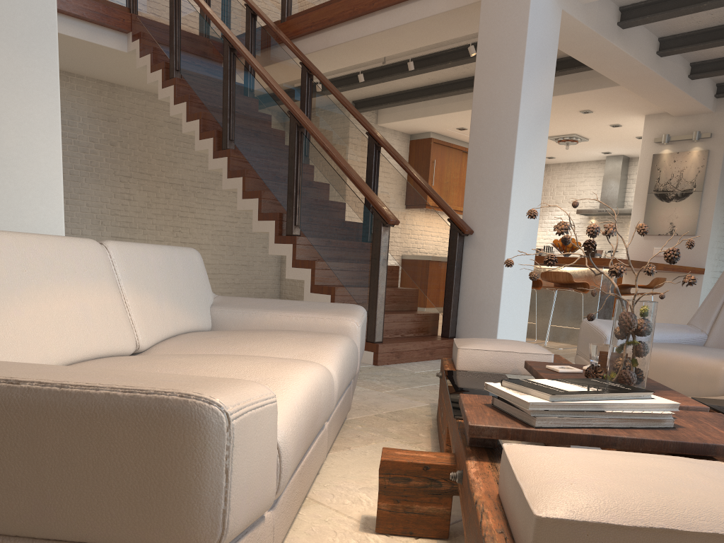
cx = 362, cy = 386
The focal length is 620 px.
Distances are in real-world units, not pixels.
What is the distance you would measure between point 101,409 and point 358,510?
3.48 ft

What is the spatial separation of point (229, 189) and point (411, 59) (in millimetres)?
2896

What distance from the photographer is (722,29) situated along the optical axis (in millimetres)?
5617

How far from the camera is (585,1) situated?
4.88 meters

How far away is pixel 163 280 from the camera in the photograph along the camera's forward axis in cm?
240

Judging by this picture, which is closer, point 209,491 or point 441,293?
point 209,491

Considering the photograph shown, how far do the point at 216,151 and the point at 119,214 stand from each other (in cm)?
334

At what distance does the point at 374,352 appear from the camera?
4.53m

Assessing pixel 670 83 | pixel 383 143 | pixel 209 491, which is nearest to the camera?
pixel 209 491

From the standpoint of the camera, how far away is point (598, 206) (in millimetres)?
11195

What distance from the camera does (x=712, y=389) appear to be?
2.50 meters

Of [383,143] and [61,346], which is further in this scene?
[383,143]

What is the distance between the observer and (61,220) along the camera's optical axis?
2521 mm

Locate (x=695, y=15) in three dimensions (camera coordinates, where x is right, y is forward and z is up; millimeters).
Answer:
(2941, 5437, 3268)

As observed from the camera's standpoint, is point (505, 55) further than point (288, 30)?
No

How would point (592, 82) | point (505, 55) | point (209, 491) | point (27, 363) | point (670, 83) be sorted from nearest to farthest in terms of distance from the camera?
1. point (209, 491)
2. point (27, 363)
3. point (505, 55)
4. point (670, 83)
5. point (592, 82)

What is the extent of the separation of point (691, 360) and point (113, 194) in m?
7.85

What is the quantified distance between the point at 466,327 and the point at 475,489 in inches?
160

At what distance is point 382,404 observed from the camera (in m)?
3.27

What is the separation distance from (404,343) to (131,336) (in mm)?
2870

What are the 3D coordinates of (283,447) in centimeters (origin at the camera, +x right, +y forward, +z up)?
(-17, 131, -13)

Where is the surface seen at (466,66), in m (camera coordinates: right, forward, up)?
(1.22, 7.15, 3.71)

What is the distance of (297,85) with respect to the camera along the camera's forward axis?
626cm
